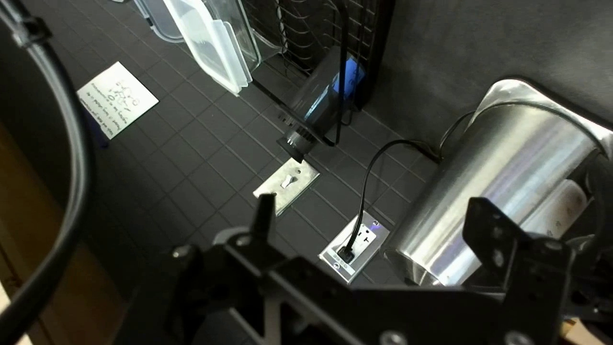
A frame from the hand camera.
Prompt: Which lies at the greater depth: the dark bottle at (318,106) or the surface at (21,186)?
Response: The surface at (21,186)

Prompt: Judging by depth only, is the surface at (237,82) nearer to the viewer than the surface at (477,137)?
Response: Nope

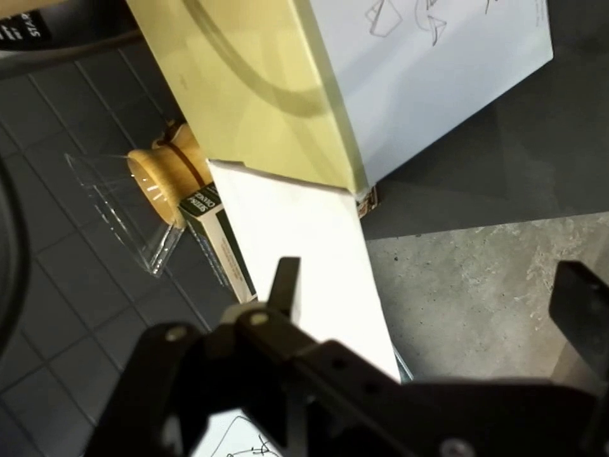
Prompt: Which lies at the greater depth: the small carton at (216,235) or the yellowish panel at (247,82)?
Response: The small carton

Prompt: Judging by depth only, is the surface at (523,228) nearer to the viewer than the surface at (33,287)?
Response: Nope

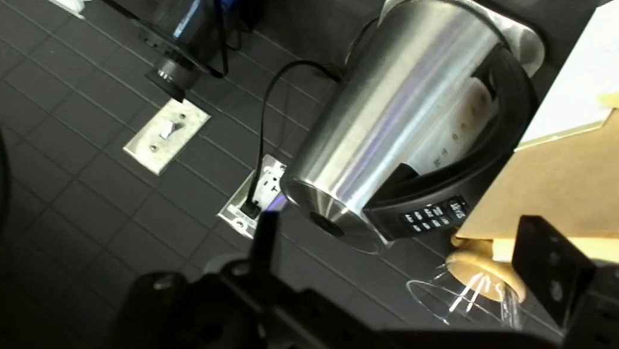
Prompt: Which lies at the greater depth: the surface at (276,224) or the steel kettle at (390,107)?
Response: The steel kettle at (390,107)

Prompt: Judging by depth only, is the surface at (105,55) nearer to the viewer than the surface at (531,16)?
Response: Nope

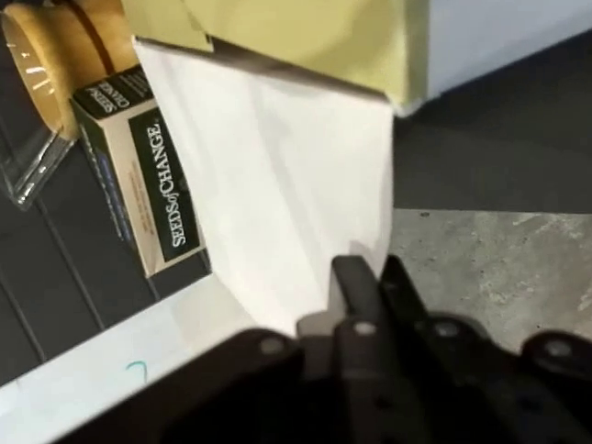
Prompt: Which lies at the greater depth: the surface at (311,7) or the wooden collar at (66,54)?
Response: The wooden collar at (66,54)

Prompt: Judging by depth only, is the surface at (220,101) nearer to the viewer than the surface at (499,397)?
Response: Nope

